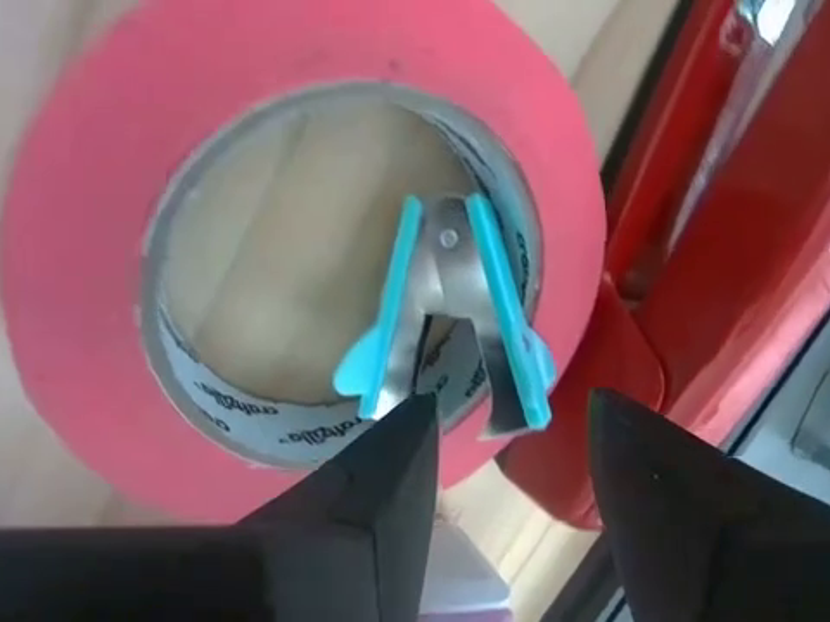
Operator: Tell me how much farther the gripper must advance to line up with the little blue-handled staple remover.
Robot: Approximately 1.4 centimetres.
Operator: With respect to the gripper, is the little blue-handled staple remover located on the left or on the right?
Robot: Left.
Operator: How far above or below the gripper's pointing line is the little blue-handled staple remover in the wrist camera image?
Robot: Up 2.3 centimetres.
